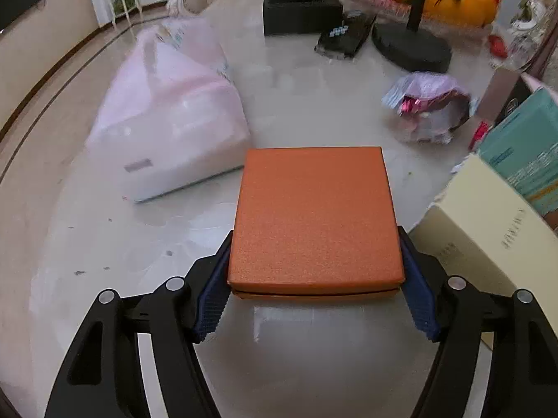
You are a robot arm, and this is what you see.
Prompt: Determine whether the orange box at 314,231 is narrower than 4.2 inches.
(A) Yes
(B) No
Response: A

